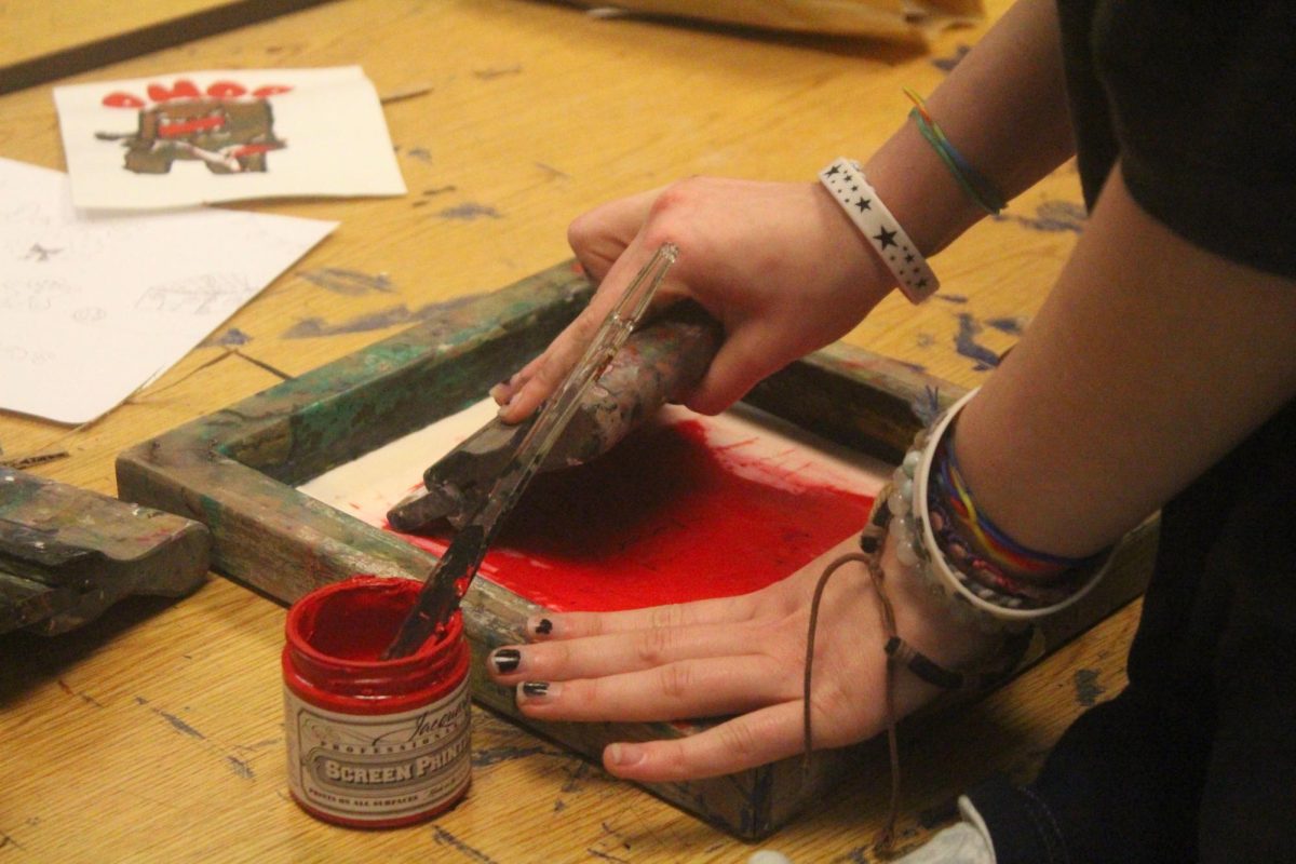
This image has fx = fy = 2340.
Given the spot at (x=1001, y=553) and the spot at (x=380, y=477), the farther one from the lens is the spot at (x=380, y=477).
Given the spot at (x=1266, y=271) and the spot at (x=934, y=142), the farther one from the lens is the spot at (x=934, y=142).
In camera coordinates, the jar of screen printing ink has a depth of 75.5 cm.
